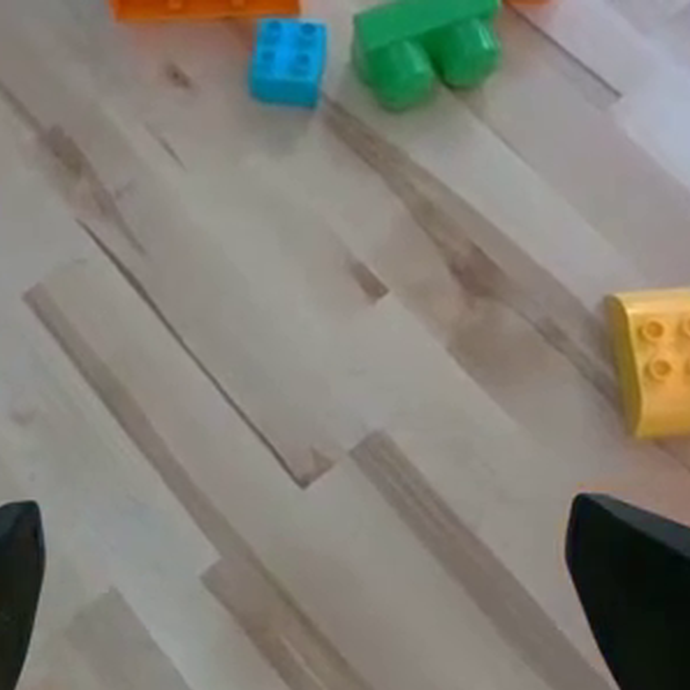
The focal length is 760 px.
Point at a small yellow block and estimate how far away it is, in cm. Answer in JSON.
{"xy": [670, 383], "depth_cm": 29.8}
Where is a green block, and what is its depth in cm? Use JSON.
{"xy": [424, 38], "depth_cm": 33.5}
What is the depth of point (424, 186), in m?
0.348
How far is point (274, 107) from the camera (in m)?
0.365
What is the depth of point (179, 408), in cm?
33.6
